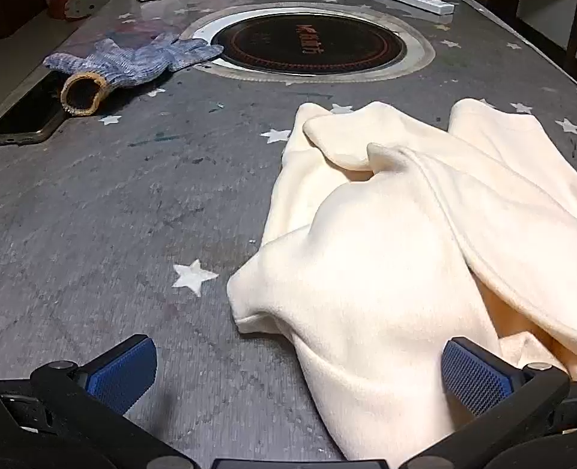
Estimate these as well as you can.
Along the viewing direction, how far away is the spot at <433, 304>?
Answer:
0.153 m.
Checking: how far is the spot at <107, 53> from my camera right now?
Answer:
0.403 m.
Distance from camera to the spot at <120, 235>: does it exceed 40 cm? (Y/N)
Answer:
N.
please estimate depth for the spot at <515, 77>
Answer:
0.445 m.
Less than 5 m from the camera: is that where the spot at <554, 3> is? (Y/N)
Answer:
Y.
